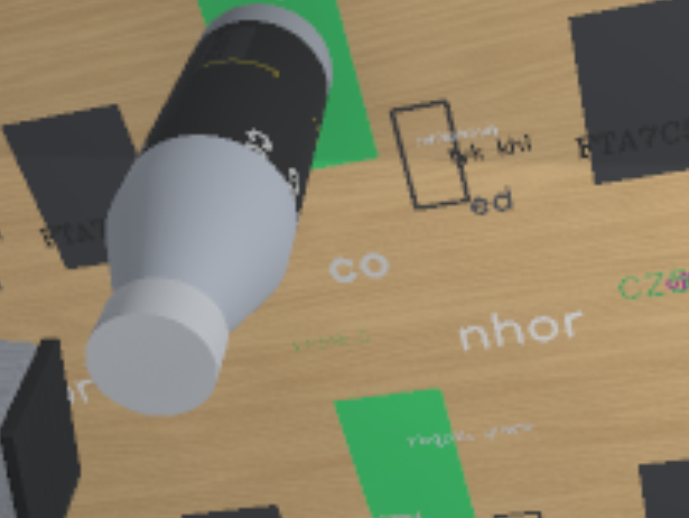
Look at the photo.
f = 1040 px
- Which is the more faraway one, the surface at (112, 449) or the bottle at pixel (210, 206)?
- The surface at (112, 449).
- What's the range from the camera to the surface at (314, 42) in m? Roughly is fine.
- Depth: 0.35 m.
- Tell me the distance from the viewpoint to the surface at (341, 65). In m, please. Roughly is fine.
- It's 0.36 m away.
- If I drew a straight line from the bottle at pixel (210, 206) to the surface at (394, 290), how long would it be in m? Roughly is fine.
- They're about 0.17 m apart.
- For this image, determine the depth of the surface at (354, 132). In m, please. Roughly is fine.
- I'd say 0.38 m.
- which one is more distant the surface at (102, 499) or the surface at (394, 290)
- I'd go with the surface at (102, 499).
- Camera-to-surface at (146, 240) range in m? Roughly is fine.
- Approximately 0.25 m.
- Estimate, in the real 3D scene, the distance from the surface at (341, 65) to the surface at (102, 499). In m, please. Roughly is fine.
- Close to 0.25 m.
